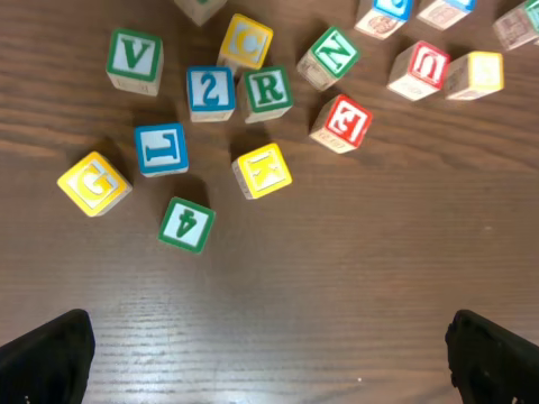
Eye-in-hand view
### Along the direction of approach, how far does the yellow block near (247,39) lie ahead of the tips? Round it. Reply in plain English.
Along the gripper's pointing direction, the yellow block near (247,39) lies ahead of the fingertips by 20 cm.

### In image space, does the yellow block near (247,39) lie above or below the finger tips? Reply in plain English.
In the shot, the yellow block near (247,39) is above the finger tips.

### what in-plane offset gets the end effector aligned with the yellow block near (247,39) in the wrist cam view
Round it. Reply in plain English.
The alignment correction needed for the yellow block near (247,39) in the gripper's frame is 1 cm left and 6 cm up.

